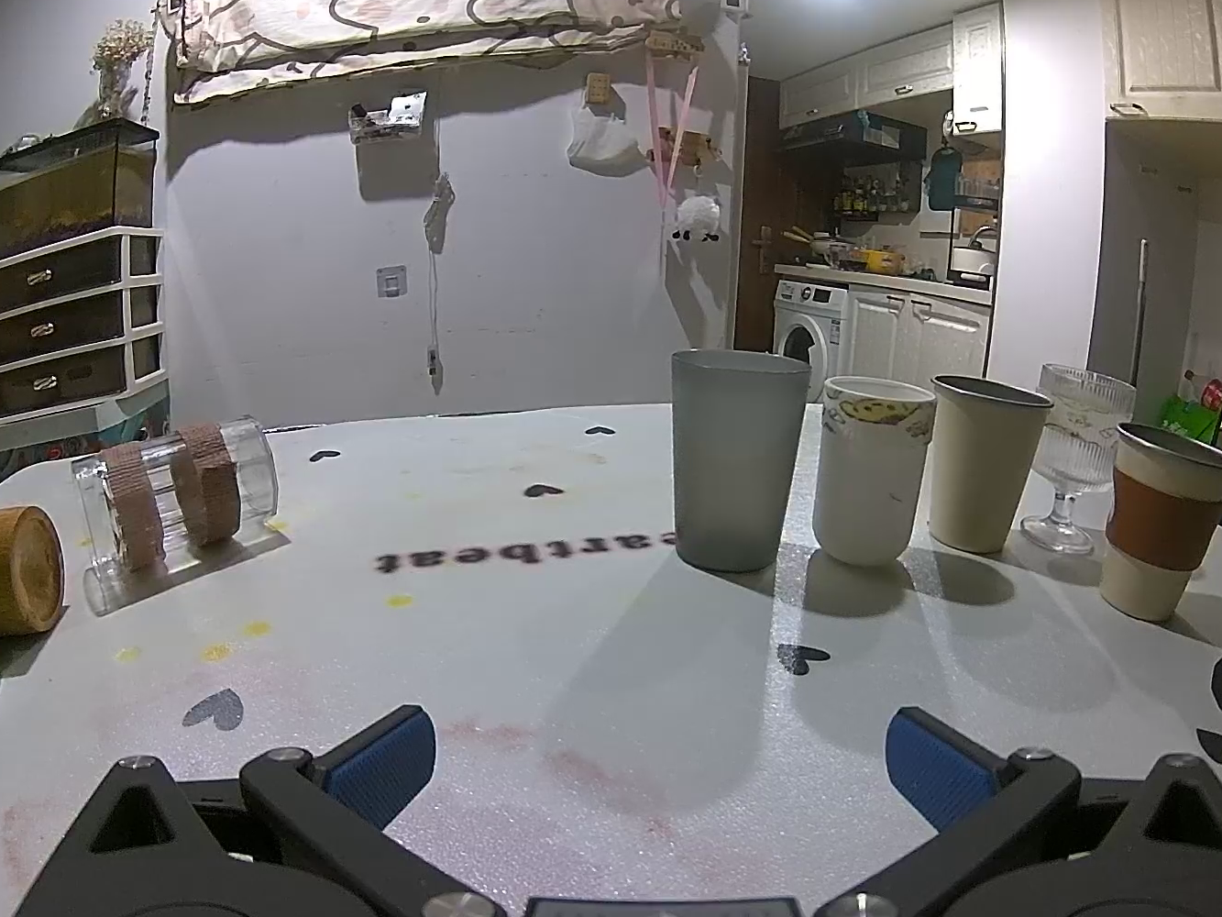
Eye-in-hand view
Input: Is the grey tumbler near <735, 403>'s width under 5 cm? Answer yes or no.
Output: no
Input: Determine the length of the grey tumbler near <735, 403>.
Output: 12.3 cm
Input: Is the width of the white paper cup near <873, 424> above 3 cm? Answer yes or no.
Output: yes
